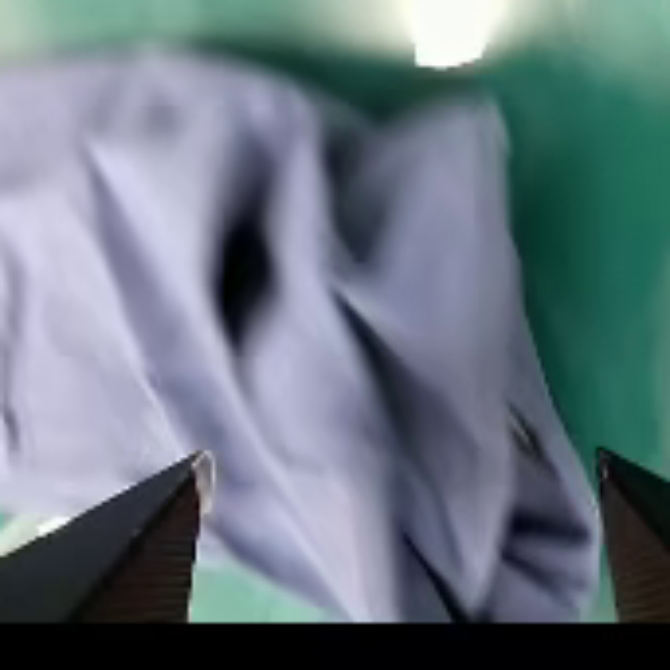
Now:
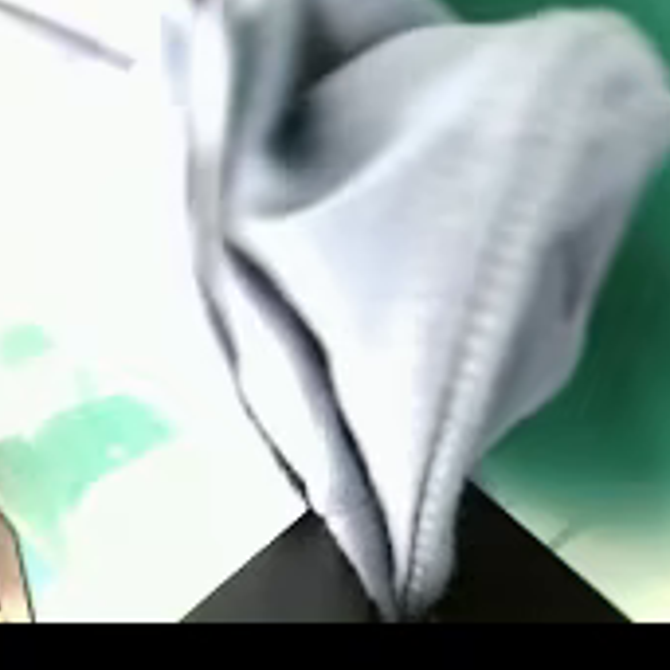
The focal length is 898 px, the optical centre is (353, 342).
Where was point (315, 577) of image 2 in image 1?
on the gripper
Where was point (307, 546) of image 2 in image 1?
on the gripper
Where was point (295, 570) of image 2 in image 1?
on the gripper
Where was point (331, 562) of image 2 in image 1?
on the gripper
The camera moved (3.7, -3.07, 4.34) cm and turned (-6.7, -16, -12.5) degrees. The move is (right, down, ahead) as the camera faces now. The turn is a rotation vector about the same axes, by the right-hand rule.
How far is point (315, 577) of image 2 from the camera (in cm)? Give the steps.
Same point in image 1: it moves with the camera, so can't triangulate
Depth by eye ~ 11.5 cm
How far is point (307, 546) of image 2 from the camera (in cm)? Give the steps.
Same point in image 1: it moves with the camera, so can't triangulate
Depth by eye ~ 12.3 cm
